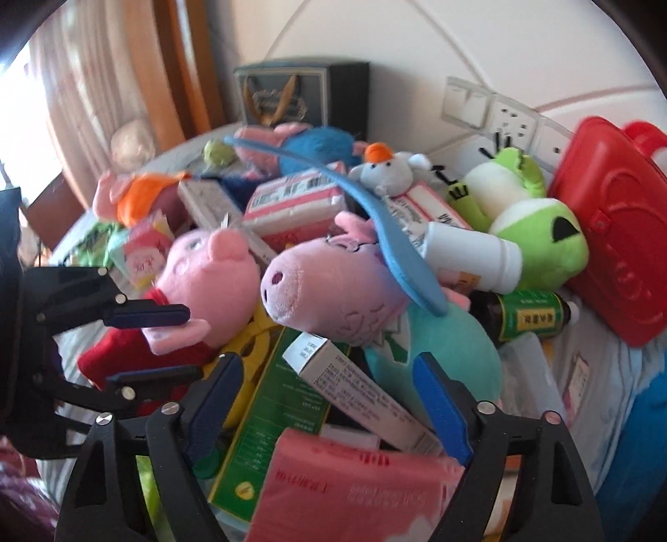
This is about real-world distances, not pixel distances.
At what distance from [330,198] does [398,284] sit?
12.3cm

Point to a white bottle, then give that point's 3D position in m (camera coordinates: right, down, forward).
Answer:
(471, 254), at (0.101, -0.021, 0.163)

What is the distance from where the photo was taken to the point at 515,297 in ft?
0.578

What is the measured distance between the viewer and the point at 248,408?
153 mm

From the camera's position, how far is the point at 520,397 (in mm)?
148

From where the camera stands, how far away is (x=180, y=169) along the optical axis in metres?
0.440

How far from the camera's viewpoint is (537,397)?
5.36 inches

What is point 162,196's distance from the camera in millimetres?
269

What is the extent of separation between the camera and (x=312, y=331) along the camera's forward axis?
5.44 inches

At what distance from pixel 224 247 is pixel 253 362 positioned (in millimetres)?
90

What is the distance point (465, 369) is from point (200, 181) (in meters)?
0.357

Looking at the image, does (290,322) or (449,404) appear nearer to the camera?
(449,404)

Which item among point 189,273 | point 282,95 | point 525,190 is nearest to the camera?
point 189,273

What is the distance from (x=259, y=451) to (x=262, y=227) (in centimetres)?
20.4

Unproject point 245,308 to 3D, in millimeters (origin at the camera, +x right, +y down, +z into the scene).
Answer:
(-64, 18, 193)

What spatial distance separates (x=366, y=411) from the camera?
0.123 meters

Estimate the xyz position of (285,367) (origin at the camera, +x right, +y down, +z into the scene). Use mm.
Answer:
(-30, 57, 170)

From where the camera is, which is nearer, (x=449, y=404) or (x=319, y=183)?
(x=449, y=404)
